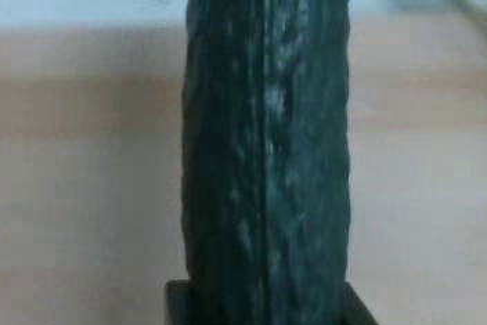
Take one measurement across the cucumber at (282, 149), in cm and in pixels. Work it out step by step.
Actual size: about 3.1 cm
Endpoints: (183, 148), (348, 150)
Size in pixels = sqrt((348 - 183)^2 + (150 - 148)^2) = 165 px
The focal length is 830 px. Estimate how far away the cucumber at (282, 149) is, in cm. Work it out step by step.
Depth = focal length * actual size / size in pixels = 830 * 3.1 / 165 = 15.6 cm
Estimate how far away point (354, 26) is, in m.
0.298
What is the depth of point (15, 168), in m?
0.297
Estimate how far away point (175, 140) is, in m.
0.294
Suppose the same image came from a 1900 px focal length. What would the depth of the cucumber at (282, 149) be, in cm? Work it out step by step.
Depth = focal length * actual size / size in pixels = 1900 * 3.1 / 165 = 35.7 cm
